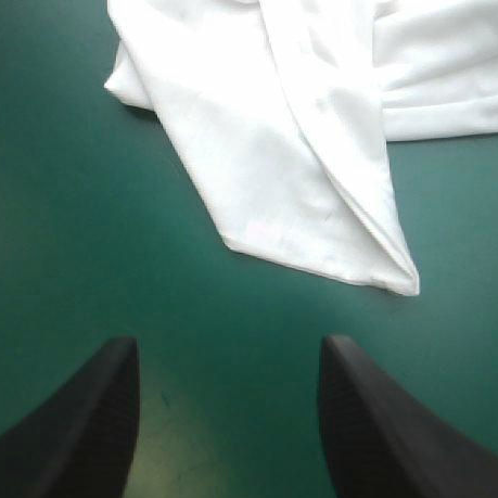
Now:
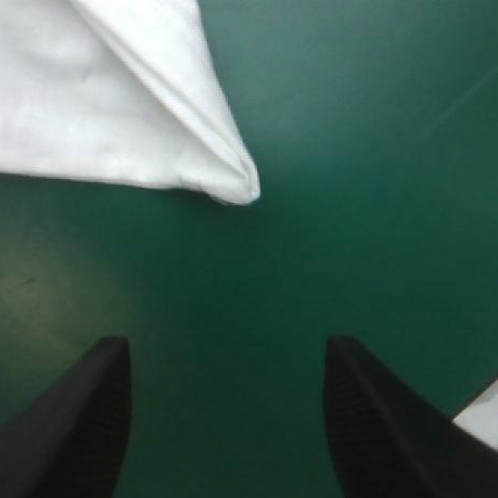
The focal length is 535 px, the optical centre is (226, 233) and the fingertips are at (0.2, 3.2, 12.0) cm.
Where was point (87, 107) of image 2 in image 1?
[324, 234]
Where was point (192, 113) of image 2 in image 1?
[386, 239]
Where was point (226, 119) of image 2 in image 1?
[404, 246]
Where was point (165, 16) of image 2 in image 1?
[376, 191]
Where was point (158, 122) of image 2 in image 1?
[362, 247]
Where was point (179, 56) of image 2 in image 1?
[382, 210]
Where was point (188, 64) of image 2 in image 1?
[386, 215]
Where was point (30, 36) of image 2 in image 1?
[305, 194]
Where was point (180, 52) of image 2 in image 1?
[382, 208]
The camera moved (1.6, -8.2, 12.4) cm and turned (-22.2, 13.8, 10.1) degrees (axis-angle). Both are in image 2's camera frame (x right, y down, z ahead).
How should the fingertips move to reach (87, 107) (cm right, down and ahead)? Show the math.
Same point in image 1: (324, 234)
Lens distortion: small
Without the rotation = (324, 234) rotated by (22.2, -13.8, -10.1) degrees = (175, 10)
Parallax in y = 10 − 107 = -97 px
Pixels from centre = 10 − 233 = -223 px
Depth = (focal length × move down − pixels from centre × move ahead) / parallax = (535 × (-8.2) − (-223) × 12.4) / (-97) = (-4387 − (-2765.2)) / (-97) = -1621.8 / (-97) = 16.7 cm
Right of the camera = (x − centre x) × depth / focal length = (87 − 226) × 16.7 / 535 = -4.3 cm
Down from the camera = (y − centre y) × depth / focal length = (107 − 233) × 16.7 / 535 = -3.9 cm
Offset = (right, down, depth) − fingertips = (-4.3, -3.9, 16.7) − (0.2, 3.2, 12.0) = (-4.5, -7.1, 4.7) cm
Is that point where the fingertips would close? no
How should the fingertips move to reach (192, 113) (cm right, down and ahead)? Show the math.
Same point in image 1: (386, 239)
Lens distortion: small
Without the rotation = (386, 239) rotated by (22.2, -13.8, -10.1) degrees = (239, 7)
Parallax in y = 7 − 113 = -106 px
Pixels from centre = 7 − 233 = -226 px
Depth = (focal length × move down − pixels from centre × move ahead) / parallax = (535 × (-8.2) − (-226) × 12.4) / (-106) = (-4387 − (-2802.4)) / (-106) = -1584.6 / (-106) = 14.9 cm
Right of the camera = (x − centre x) × depth / focal length = (192 − 226) × 14.9 / 535 = -0.9 cm
Down from the camera = (y − centre y) × depth / focal length = (113 − 233) × 14.9 / 535 = -3.3 cm
Offset = (right, down, depth) − fingertips = (-0.9, -3.3, 14.9) − (0.2, 3.2, 12.0) = (-1.1, -6.5, 2.9) cm
Is that point where the fingertips would close? no
